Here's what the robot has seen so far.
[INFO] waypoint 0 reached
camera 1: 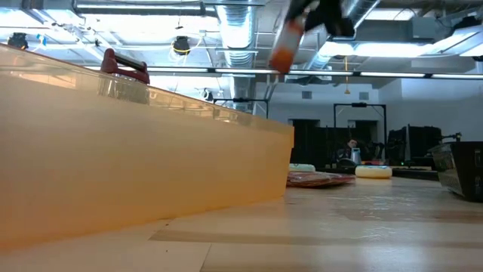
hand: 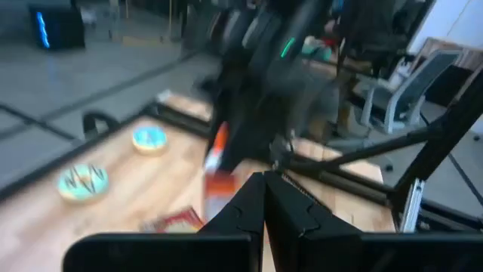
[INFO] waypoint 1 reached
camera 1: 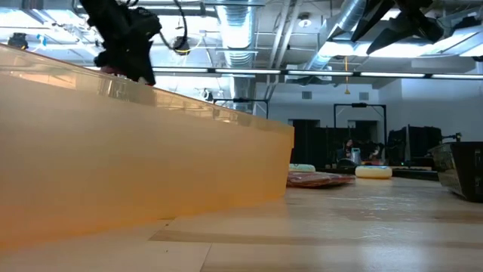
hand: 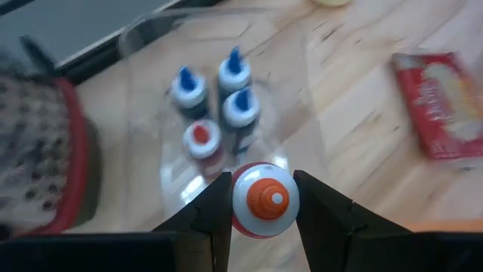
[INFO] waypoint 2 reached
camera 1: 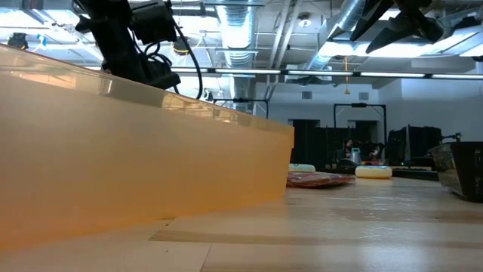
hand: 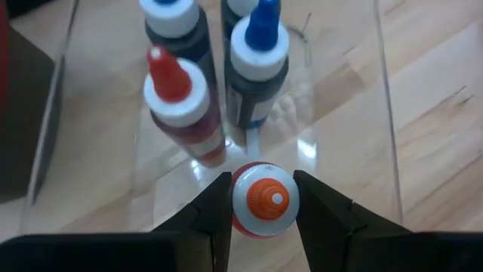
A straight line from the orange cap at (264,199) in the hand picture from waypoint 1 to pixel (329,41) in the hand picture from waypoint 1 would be 0.35 m long.
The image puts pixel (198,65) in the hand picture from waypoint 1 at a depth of 0.34 m.
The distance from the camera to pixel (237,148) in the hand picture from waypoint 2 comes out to 0.20 m.
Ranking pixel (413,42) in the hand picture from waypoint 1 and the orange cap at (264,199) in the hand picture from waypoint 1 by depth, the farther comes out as pixel (413,42) in the hand picture from waypoint 1.
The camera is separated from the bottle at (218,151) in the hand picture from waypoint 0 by 0.24 m.
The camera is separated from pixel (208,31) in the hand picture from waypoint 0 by 0.20 m.
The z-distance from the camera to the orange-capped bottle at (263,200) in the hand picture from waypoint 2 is 0.09 m.
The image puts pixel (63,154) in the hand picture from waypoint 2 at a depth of 0.20 m.
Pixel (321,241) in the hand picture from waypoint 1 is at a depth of 0.07 m.
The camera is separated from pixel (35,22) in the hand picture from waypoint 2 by 0.22 m.
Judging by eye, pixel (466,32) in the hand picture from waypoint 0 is 3.26 m from the camera.
